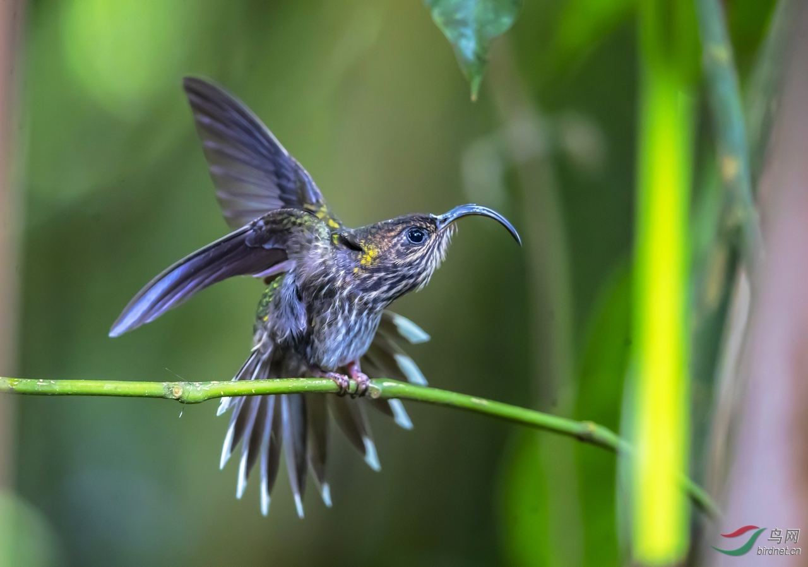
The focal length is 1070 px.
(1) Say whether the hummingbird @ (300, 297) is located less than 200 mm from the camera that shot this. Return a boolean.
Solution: false
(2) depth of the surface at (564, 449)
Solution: about 364 mm
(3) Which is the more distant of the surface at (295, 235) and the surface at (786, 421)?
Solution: the surface at (295, 235)
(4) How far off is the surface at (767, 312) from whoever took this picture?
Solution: about 227 mm
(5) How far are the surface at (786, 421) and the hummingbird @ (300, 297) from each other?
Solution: about 124 mm
